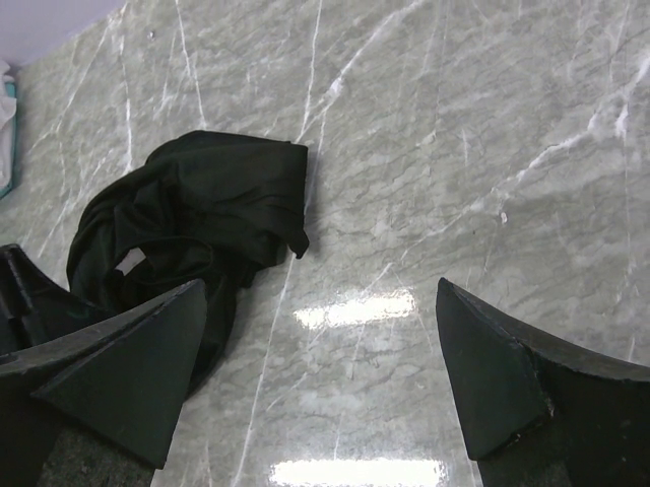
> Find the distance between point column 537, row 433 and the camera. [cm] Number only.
7.5
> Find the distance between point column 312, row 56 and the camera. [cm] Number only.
37.4
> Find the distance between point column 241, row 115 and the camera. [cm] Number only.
39.6
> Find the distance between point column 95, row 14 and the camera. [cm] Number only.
56.1
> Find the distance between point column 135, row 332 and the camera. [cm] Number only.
9.7
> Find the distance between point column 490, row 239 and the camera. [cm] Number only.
26.9
